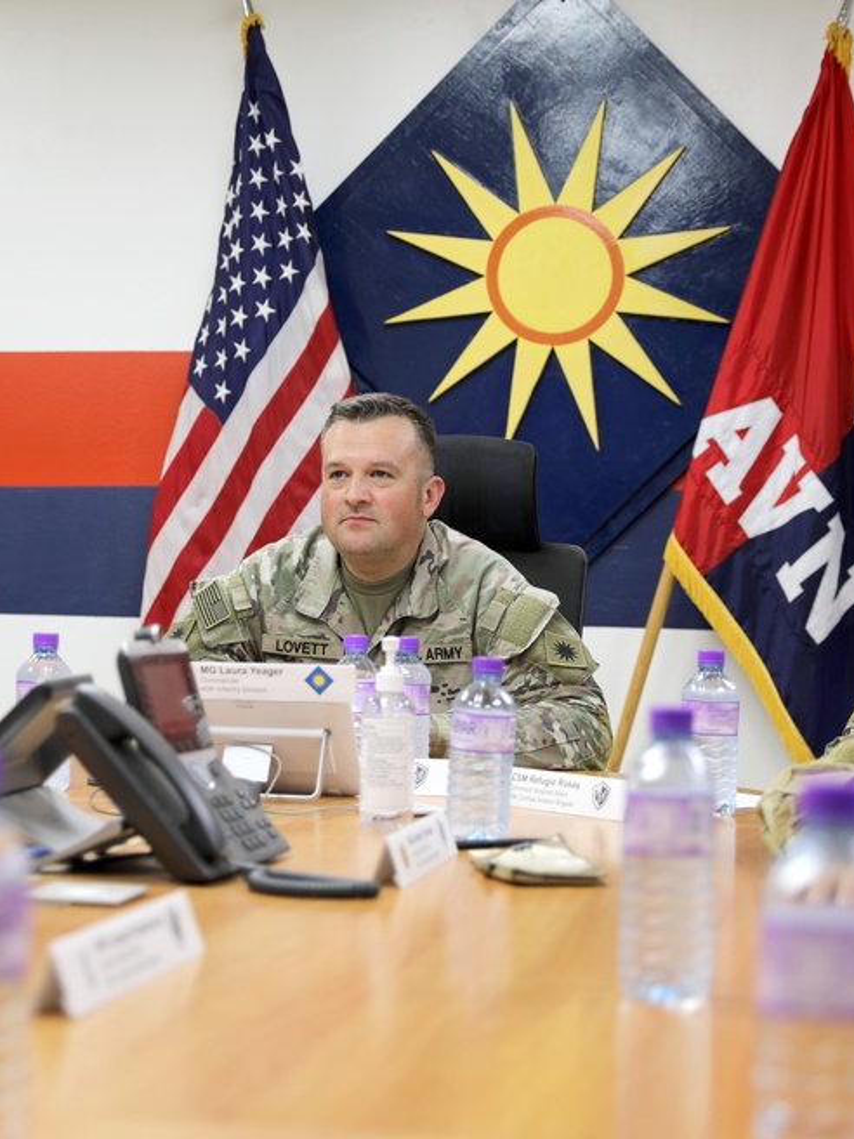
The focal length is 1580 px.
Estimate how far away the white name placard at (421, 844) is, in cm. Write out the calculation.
Edges: (375, 875), (450, 829)
Real span across the view ≈ 10.1 cm
Apparent span = √((450 - 375)² + (875 - 829)²) = 88 px
Depth = focal length · real span / apparent span = 1580 · 10.1 / 88 = 181.3 cm
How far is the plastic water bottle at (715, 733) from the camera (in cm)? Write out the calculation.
Edges: (702, 649), (727, 817)
Real span across the view ≈ 27.6 cm
Apparent span = √((727 - 702)² + (817 - 649)²) = 170 px
Depth = focal length · real span / apparent span = 1580 · 27.6 / 170 = 256.5 cm
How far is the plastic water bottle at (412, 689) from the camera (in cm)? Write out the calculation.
Edges: (399, 637), (427, 758)
Real span across the view ≈ 21.2 cm
Apparent span = √((427 - 399)² + (758 - 637)²) = 124 px
Depth = focal length · real span / apparent span = 1580 · 21.2 / 124 = 270.1 cm
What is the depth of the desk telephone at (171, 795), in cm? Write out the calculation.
Edges: (84, 685), (237, 871)
Real span across the view ≈ 26.0 cm
Apparent span = √((237 - 84)² + (871 - 685)²) = 241 px
Depth = focal length · real span / apparent span = 1580 · 26.0 / 241 = 170.5 cm
